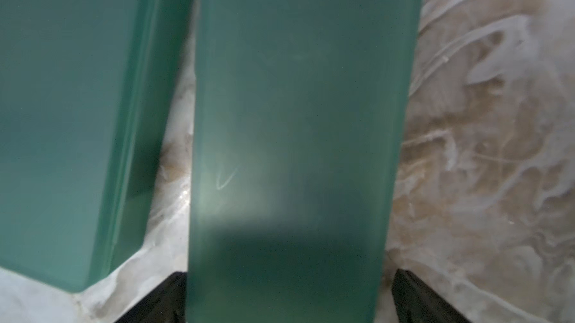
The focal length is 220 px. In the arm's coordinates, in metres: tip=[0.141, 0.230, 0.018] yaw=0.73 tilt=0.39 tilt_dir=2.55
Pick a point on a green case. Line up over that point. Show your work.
Green case: pixel (89, 30)
Going straight down, the gripper lands at: (296, 272)
Error right in the picture ≈ -0.067 m
Error up in the picture ≈ 0.092 m
Picture right, in the arm's axes = (cos(yaw), sin(yaw)) = (cos(0.73), sin(0.73)) = (0.745, 0.667)
Picture up, in the arm's axes = (-sin(yaw), cos(yaw)) = (-0.667, 0.745)
Move = error right × picture right + error up × picture up = -0.067 × (0.745, 0.667) + 0.092 × (-0.667, 0.745) = (-0.111, 0.024) m
Goal = tip + move = (0.141, 0.230) + (-0.111, 0.024) = (0.030, 0.254) m
Distance to move = √((-0.111)² + 0.024²) = 0.114 m
Lined up before moving (within 0.02 m)? 0.114 ≥ 0.02, so no
